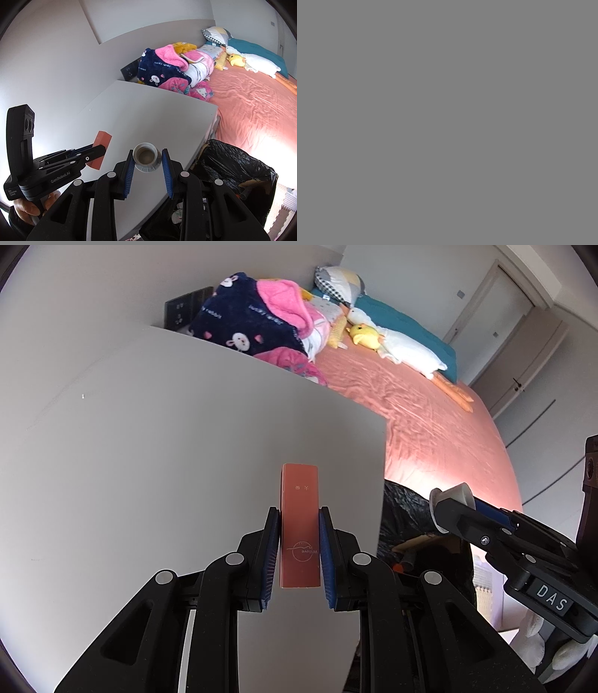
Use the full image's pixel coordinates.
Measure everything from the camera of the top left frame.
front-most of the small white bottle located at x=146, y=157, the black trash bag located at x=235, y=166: The small white bottle
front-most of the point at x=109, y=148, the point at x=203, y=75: The point at x=109, y=148
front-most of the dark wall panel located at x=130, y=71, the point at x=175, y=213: The point at x=175, y=213
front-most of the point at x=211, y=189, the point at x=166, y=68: The point at x=211, y=189
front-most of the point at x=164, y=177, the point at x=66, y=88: The point at x=164, y=177
